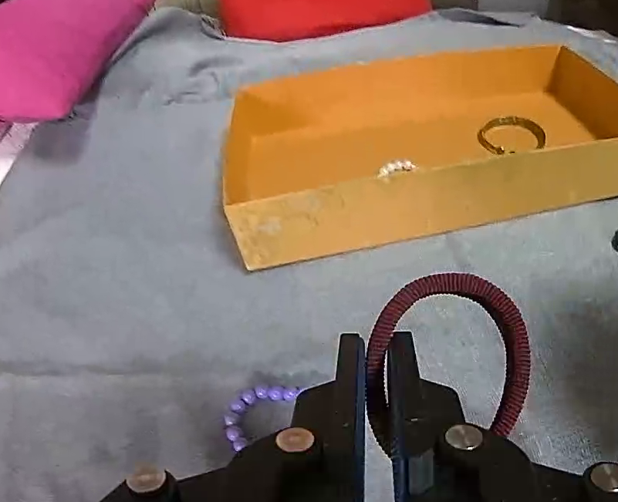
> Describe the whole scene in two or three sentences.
A black gripper holds a ribbed loop over a surface covered with grey cloth, with a beaded bracelet lying nearby. Beyond it is an open box with a gold-coloured bracelet and some white beads inside. Brightly coloured cushions or fabric items sit along the back.
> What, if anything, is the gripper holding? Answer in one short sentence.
The gripper is holding a dark red ribbed loop, like a bracelet or hair tie.
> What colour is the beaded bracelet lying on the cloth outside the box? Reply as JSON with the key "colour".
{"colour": "purple"}
> what is distance of the spot at pixel <166, 341> to the camera
326 mm
> For this image, determine the depth of the spot at pixel <24, 45>.
469 mm
> For this image, determine the depth of the orange cardboard box near <445, 201>.
325 mm
